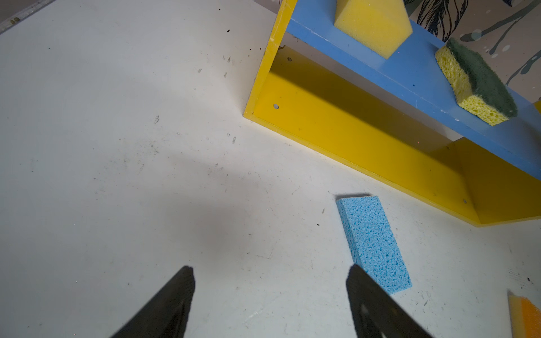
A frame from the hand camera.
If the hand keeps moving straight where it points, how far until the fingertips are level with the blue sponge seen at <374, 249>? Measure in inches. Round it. Around 5in
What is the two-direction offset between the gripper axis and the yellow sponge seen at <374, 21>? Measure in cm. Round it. Right: 10cm, up: 12cm
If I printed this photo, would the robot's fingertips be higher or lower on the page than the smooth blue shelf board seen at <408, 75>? Lower
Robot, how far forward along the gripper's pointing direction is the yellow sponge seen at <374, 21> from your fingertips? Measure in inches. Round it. Around 6in
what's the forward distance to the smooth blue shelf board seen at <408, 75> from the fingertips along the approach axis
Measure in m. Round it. Around 0.17m
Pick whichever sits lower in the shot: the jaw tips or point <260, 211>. The jaw tips
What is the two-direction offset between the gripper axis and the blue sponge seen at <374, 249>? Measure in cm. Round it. Right: 14cm, down: 13cm
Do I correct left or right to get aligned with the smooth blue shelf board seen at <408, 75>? Right
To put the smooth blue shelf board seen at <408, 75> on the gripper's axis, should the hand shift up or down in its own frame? Up
